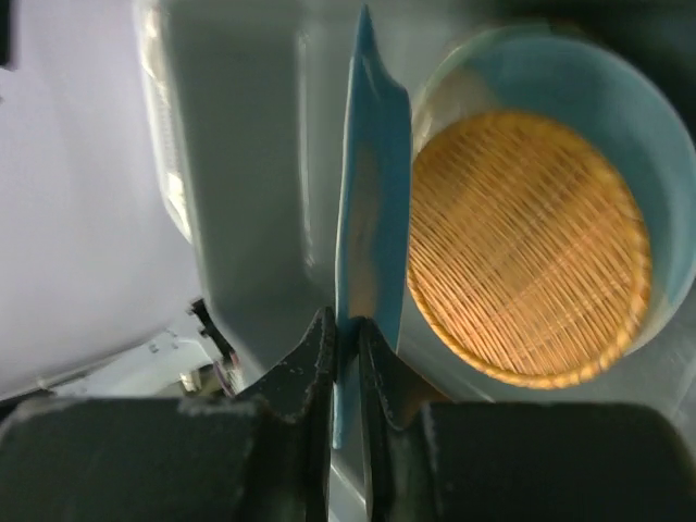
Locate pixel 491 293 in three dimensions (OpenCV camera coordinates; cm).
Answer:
(9.0, 1.8, 27.6)

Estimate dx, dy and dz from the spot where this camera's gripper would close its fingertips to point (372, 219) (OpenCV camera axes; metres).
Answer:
(0.009, -0.036, 0.000)

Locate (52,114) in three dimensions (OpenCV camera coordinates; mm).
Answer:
(-432, -217, 606)

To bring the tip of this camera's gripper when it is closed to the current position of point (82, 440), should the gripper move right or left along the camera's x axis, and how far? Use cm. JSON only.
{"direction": "left", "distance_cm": 1.9}

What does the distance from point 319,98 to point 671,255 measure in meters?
0.378

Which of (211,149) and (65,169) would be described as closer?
(211,149)

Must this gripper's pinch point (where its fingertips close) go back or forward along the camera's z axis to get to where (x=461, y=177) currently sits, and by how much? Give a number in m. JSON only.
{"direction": "forward", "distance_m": 0.112}

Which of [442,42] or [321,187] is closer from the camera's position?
[442,42]

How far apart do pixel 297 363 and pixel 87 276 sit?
0.804 meters

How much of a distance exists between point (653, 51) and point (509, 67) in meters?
0.071

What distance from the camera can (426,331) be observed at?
17.26 inches

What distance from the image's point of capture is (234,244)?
20.56 inches

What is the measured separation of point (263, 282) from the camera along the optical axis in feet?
1.844

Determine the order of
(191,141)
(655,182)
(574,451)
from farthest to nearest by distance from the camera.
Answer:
(191,141) → (655,182) → (574,451)

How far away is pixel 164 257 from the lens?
2.721 feet

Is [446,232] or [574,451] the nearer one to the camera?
[574,451]

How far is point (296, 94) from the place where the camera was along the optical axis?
482mm

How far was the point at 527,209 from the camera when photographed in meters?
0.236

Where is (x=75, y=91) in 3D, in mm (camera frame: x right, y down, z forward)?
(-401, -252, 609)

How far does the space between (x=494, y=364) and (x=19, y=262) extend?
742 mm

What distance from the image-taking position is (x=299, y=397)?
0.076 m

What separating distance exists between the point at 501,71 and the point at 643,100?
0.274 ft

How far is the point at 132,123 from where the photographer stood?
67.6 cm

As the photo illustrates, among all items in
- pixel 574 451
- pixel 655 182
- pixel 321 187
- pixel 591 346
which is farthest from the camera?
pixel 321 187

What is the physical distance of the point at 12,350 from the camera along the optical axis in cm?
73.7

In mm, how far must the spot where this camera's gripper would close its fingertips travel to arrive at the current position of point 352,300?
15

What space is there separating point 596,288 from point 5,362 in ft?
3.008
